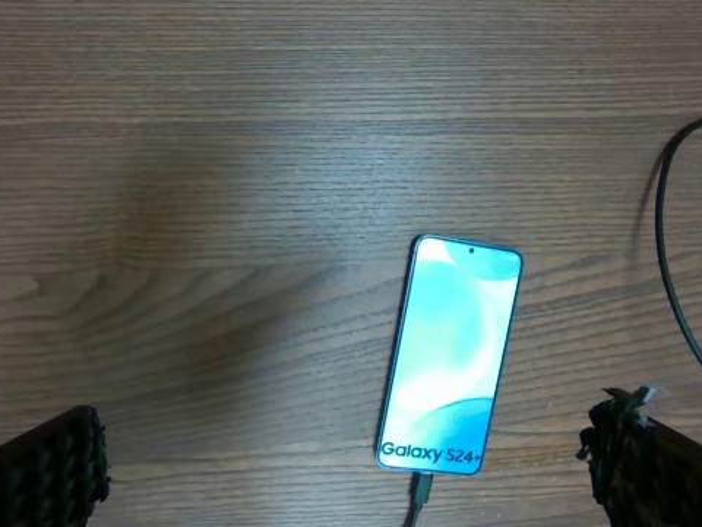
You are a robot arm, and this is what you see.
- Find the depth of point (607, 207). I need it in centimeters.
- Roughly 33.4 cm.
- Could you tell me how far apart point (389, 439) and point (598, 315) really are? I need it in centimeters.
- Roughly 17.2 cm.
- distance camera point (389, 439)
I need it in centimeters.
- Roughly 31.7 cm.
- Q: distance between point (435, 139) and point (565, 407)? I need it in centimeters.
- Roughly 21.2 cm.
- How much distance separates the camera from point (574, 166)? I need it in centimeters.
- Roughly 32.7 cm.
- Straight-line distance, point (607, 207) to point (693, 278)? I need it in centimeters.
- Roughly 8.9 cm.
- How far back from the lens is point (435, 139)? I need it in centimeters.
- Roughly 30.9 cm.
- Work out how far point (693, 278) is from the camera's viewpoint. I need it in centimeters.
- Roughly 35.2 cm.
